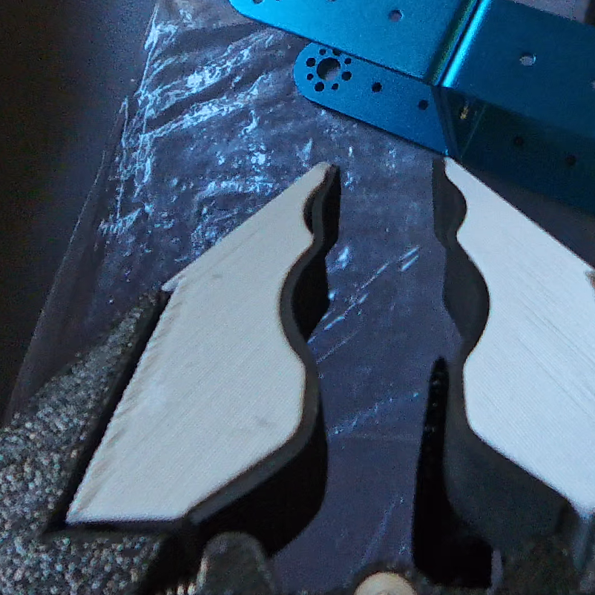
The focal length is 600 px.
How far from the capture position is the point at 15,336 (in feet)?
0.730

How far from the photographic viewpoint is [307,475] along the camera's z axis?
0.252 feet

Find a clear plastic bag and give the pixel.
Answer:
[223,133]

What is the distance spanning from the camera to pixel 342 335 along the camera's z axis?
0.187 m

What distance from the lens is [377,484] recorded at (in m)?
0.178

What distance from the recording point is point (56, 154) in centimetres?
22.9

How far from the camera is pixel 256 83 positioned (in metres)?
0.207

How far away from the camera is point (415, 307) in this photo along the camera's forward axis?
18.0cm

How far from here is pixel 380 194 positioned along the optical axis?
0.188m
